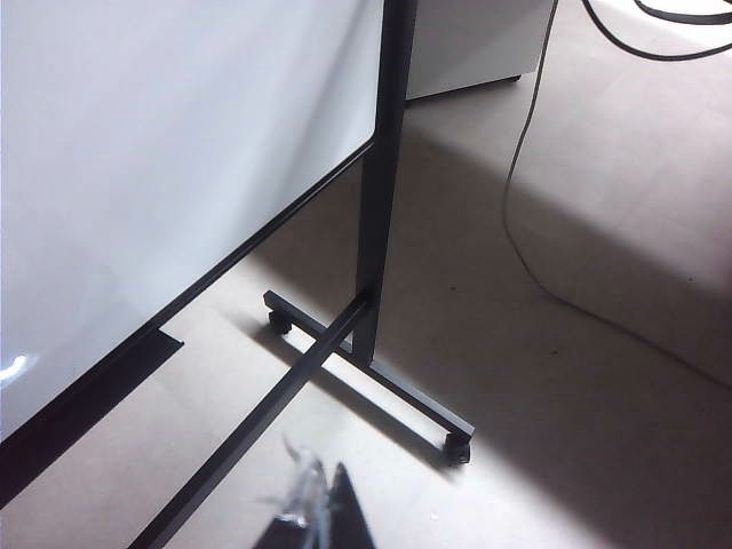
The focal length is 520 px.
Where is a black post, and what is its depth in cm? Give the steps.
Location: (384, 160)
Opposite edges: (361, 179), (394, 183)
Apparent size = √((394 − 361)² + (183 − 179)²) = 33 px
Real size ≈ 4.3 cm
Distance from the camera = focal length × real size ÷ apparent size = 520 × 4.3 ÷ 33 = 67.8 cm
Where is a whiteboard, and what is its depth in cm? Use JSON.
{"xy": [166, 122], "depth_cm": 33.2}
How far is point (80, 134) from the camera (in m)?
0.288
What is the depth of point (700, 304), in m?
1.317
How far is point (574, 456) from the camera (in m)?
1.070
